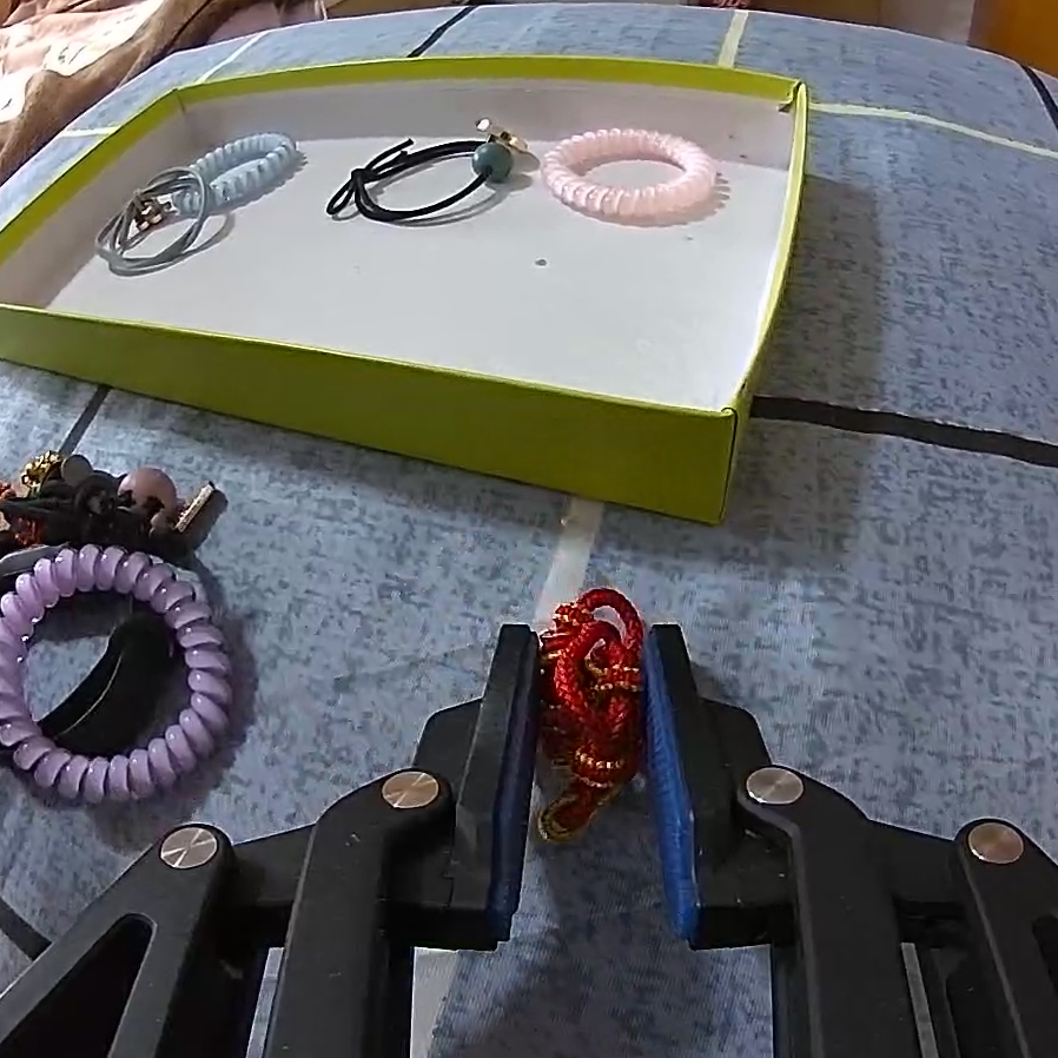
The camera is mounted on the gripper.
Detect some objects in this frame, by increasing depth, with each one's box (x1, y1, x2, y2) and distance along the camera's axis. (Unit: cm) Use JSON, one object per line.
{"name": "pink spiral hair tie", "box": [542, 128, 718, 221], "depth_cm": 21.5}
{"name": "black hair tie", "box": [326, 134, 515, 224], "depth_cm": 21.8}

